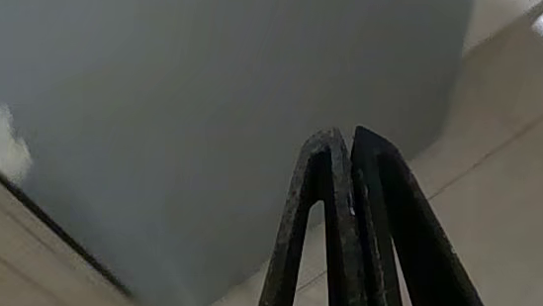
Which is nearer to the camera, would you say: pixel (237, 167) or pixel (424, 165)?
It's pixel (237, 167).

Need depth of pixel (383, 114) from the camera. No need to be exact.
Looks like 38 inches.

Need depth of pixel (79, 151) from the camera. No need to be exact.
Its depth is about 24 inches.

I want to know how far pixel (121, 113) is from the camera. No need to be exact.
Around 24 inches.

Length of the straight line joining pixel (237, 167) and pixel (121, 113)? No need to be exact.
Approximately 9 inches.

